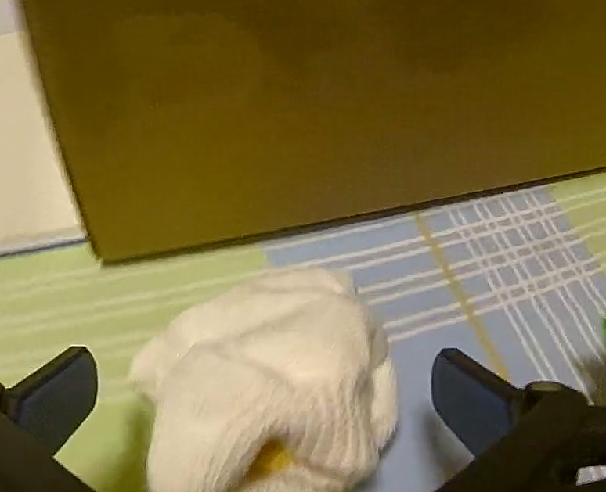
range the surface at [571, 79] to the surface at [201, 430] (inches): 7.4
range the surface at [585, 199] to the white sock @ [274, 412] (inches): 8.1
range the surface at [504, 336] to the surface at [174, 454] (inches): 5.6
